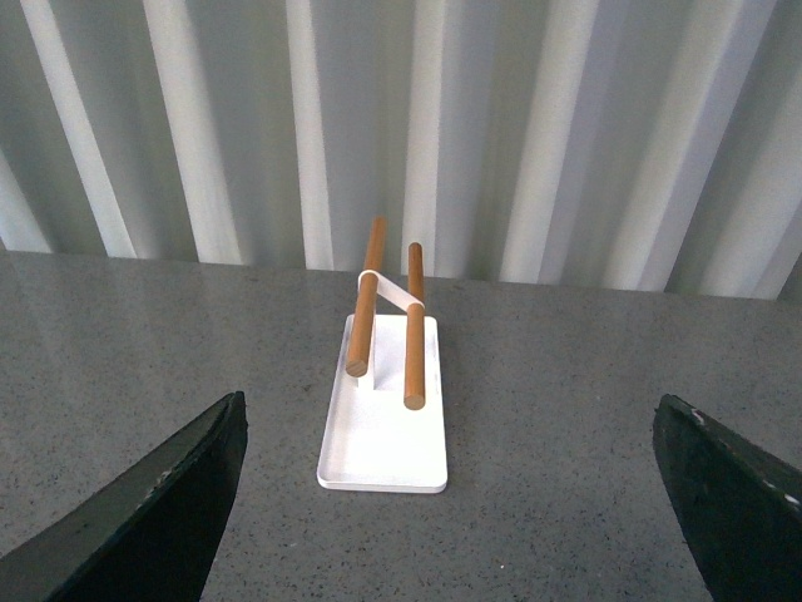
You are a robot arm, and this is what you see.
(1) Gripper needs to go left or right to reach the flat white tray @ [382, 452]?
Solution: left
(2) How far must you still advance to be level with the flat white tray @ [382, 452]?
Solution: 0.24 m
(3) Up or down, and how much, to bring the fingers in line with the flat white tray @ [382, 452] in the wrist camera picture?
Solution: down: 0.26 m
